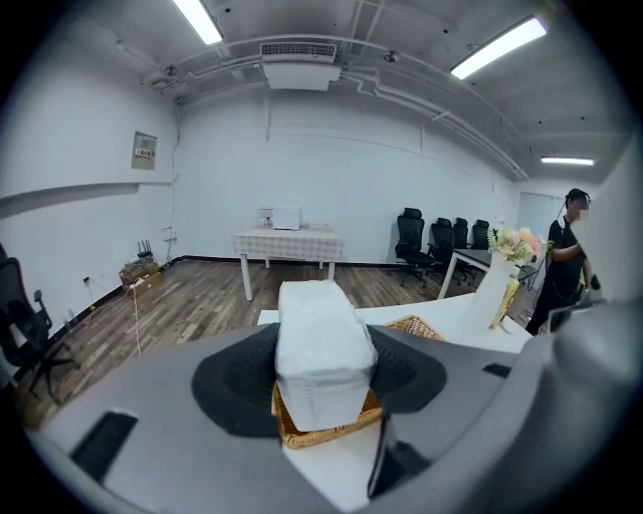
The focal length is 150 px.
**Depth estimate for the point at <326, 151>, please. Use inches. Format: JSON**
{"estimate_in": 80.0}

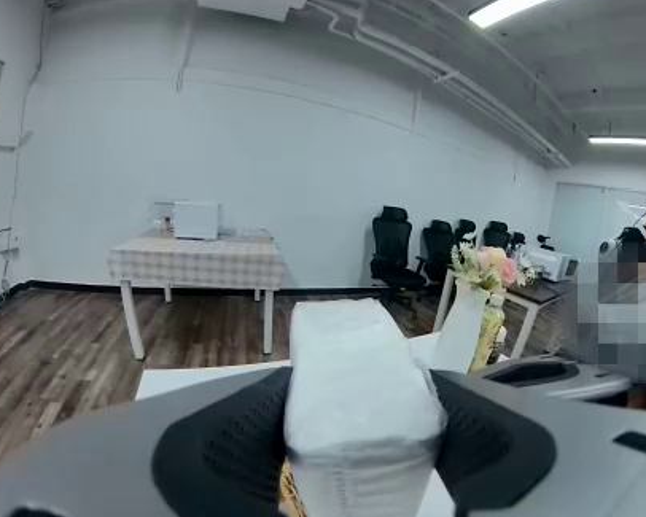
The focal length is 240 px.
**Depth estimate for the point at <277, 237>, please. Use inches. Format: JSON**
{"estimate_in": 97.5}

